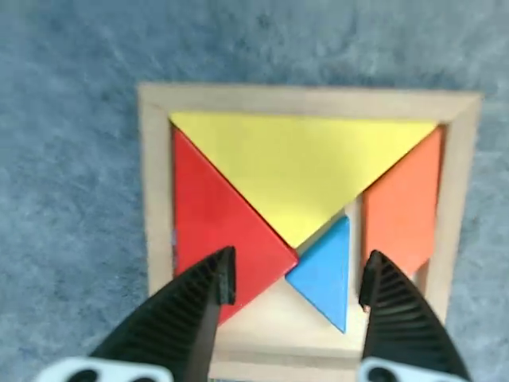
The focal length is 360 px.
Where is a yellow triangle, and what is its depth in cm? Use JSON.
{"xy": [298, 163], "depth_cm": 13.2}
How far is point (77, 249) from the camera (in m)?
0.155
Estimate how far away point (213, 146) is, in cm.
13.3
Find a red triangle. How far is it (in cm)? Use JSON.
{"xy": [215, 231], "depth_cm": 13.9}
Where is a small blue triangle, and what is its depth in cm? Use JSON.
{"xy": [326, 274], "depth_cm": 14.0}
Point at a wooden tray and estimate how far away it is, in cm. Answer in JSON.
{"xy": [302, 97], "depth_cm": 12.8}
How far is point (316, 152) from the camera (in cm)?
13.0
